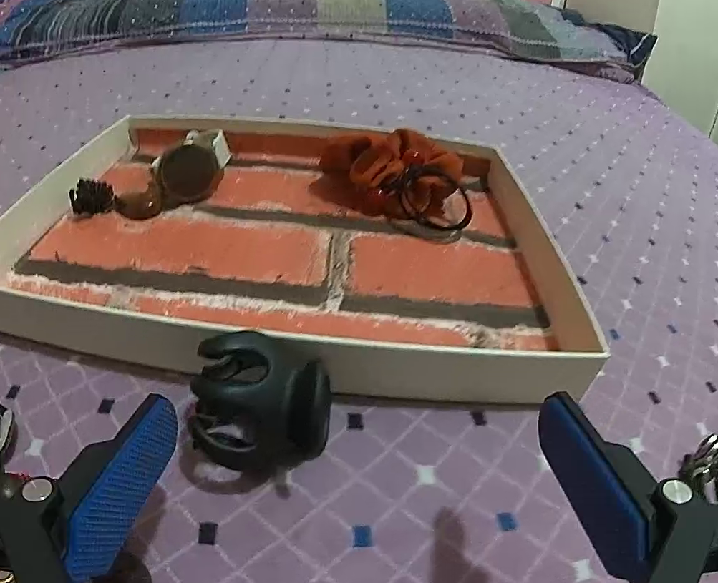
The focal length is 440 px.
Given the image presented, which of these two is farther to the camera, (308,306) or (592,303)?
(592,303)

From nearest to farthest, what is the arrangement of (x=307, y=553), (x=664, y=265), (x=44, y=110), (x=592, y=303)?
1. (x=307, y=553)
2. (x=592, y=303)
3. (x=664, y=265)
4. (x=44, y=110)

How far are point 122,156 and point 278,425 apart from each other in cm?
32.1

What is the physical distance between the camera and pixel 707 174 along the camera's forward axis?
49.5cm

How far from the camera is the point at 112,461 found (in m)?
0.08

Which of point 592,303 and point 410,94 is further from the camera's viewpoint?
point 410,94

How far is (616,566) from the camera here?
62 mm

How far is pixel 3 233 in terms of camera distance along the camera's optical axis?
20.5cm

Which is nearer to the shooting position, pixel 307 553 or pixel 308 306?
pixel 307 553

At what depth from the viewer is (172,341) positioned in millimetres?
166

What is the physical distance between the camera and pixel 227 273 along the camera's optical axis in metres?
0.24

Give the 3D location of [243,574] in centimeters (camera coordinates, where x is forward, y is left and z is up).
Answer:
(11.8, 3.7, -9.2)

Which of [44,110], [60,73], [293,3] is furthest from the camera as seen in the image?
[293,3]

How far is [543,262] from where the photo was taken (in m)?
0.25

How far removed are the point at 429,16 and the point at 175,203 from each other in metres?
0.92

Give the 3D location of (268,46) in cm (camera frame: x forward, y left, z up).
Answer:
(79.1, 18.5, 49.8)

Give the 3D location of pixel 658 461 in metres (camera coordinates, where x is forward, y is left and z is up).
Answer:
(0.161, -0.140, -0.081)

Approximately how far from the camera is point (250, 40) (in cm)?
85.9

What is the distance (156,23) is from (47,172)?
74.5 centimetres

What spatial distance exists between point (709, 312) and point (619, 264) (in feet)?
0.28

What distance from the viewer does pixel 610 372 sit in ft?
0.68

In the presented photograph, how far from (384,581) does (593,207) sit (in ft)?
1.17

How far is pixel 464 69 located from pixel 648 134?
1.208 ft
